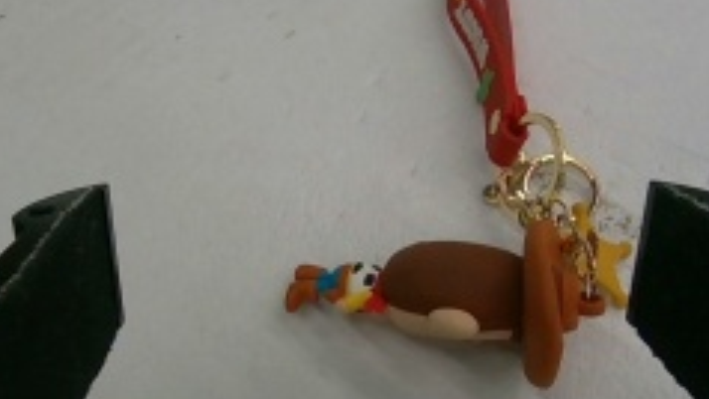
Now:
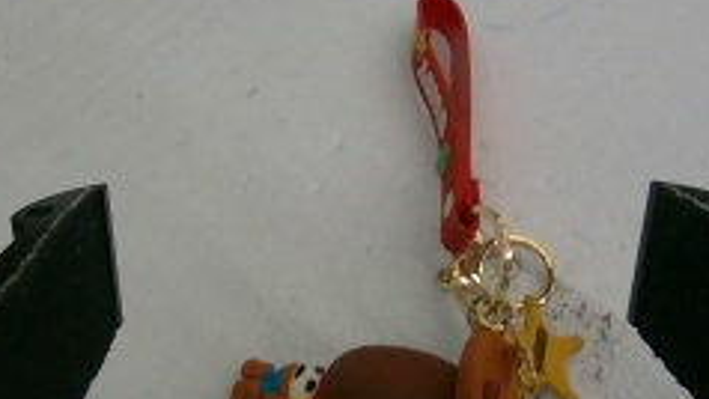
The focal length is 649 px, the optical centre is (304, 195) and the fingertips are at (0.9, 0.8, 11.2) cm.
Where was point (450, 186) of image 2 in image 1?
[495, 106]
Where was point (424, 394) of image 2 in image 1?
[488, 278]
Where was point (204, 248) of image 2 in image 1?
[249, 170]
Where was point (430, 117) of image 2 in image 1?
[468, 52]
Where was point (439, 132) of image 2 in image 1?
[479, 63]
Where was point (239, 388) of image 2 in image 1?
[295, 289]
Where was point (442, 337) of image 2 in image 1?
[496, 240]
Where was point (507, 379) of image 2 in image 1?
[566, 268]
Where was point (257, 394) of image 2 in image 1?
[314, 292]
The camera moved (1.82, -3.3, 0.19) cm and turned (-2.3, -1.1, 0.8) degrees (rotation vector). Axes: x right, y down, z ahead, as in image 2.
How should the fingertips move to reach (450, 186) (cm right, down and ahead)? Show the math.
Same point in image 1: (495, 106)
Lens distortion: small
With the camera's turn undone = (495, 106) rotated by (2.3, 1.1, -0.8) degrees = (508, 76)
Shift in y = 76 − 186 = -110 px
Pixels from centre = 76 − 195 = -119 px
Depth = (focal length × move down − pixels from centre × move ahead) / shift = (649 × (-3.3) − (-119) × 0.19) / (-110) = (-2141.7 − (-22.61)) / (-110) = -2119.09 / (-110) = 19.3 cm
Right of the camera = (x − centre x) × depth / focal length = (450 − 304) × 19.3 / 649 = 4.3 cm
Down from the camera = (y − centre y) × depth / focal length = (186 − 195) × 19.3 / 649 = -0.3 cm
Offset = (right, down, depth) − fingertips = (4.3, -0.3, 19.3) − (0.9, 0.8, 11.2) = (3.4, -1.1, 8.1) cm
Would the fingertips close on that exact spot? no
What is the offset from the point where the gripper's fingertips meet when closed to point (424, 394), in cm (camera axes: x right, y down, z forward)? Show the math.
Same point in image 1: (488, 278)
Lens distortion: small
With the camera's turn undone = (488, 278) rotated by (2.3, 1.1, -0.8) degrees = (502, 249)
Shift in y = 249 − 394 = -145 px
Pixels from centre = 249 − 195 = 54 px
Depth = (focal length × move down − pixels from centre × move ahead) / shift = (649 × (-3.3) − 54 × 0.19) / (-145) = (-2141.7 − 10.26) / (-145) = -2151.96 / (-145) = 14.8 cm
Right of the camera = (x − centre x) × depth / focal length = (424 − 304) × 14.8 / 649 = 2.7 cm
Down from the camera = (y − centre y) × depth / focal length = (394 − 195) × 14.8 / 649 = 4.5 cm
Offset = (right, down, depth) − fingertips = (2.7, 4.5, 14.8) − (0.9, 0.8, 11.2) = (1.8, 3.7, 3.6) cm
Would the fingertips close on that exact spot? no
